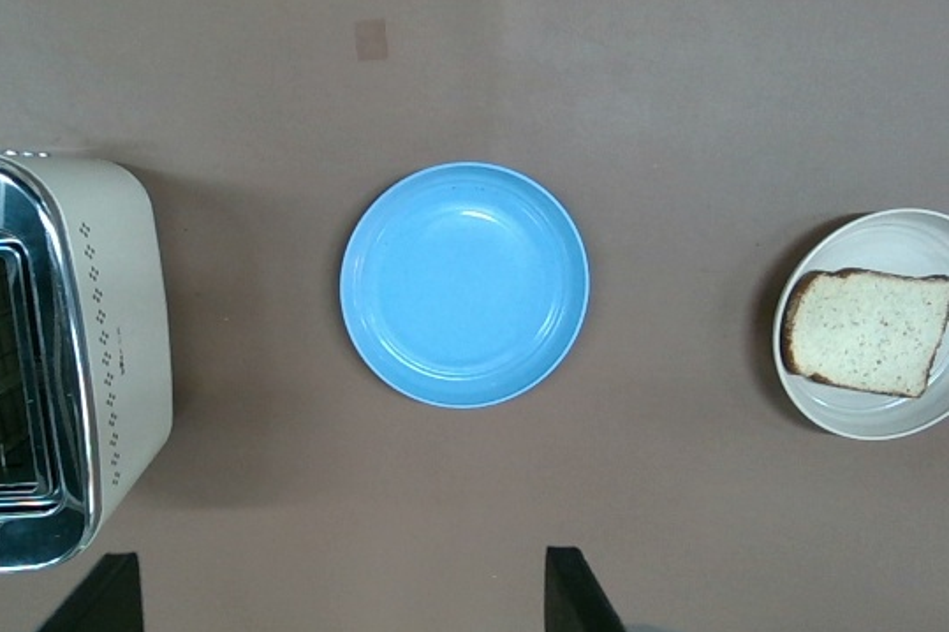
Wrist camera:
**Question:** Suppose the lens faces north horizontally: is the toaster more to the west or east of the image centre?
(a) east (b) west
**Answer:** (b)

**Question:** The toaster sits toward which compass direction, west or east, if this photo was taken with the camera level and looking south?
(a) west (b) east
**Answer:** (b)

